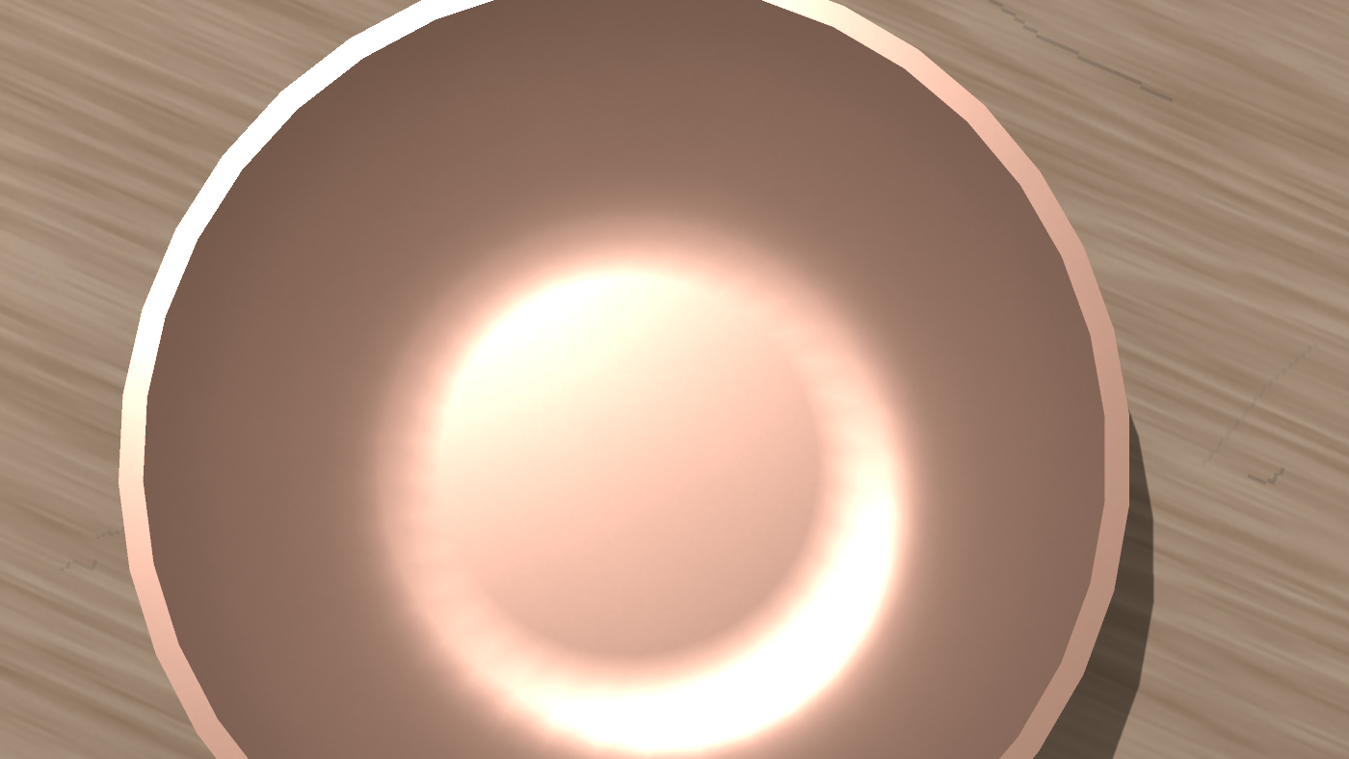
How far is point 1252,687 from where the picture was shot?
1.023 feet

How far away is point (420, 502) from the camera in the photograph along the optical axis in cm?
31.1

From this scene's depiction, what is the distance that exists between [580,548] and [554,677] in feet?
0.06

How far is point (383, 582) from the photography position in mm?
309

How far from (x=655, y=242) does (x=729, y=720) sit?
0.06 metres

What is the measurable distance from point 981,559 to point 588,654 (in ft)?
0.17

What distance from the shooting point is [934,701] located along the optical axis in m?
0.30

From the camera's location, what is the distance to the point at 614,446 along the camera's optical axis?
0.31 m

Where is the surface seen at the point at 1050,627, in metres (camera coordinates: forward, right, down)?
(0.291, 0.046, 0.030)

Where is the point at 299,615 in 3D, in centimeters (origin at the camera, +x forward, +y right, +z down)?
(30.3, -4.8, 3.0)

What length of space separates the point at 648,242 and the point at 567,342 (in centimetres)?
1.7

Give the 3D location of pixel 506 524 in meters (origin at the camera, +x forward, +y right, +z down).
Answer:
(0.311, -0.022, 0.019)

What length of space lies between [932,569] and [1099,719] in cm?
3.1

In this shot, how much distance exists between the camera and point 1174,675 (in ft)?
1.02

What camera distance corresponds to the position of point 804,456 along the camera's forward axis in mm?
312

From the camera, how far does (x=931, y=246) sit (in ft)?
1.01

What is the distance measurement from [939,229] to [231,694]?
10.7 cm

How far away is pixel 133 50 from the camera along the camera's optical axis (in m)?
0.32
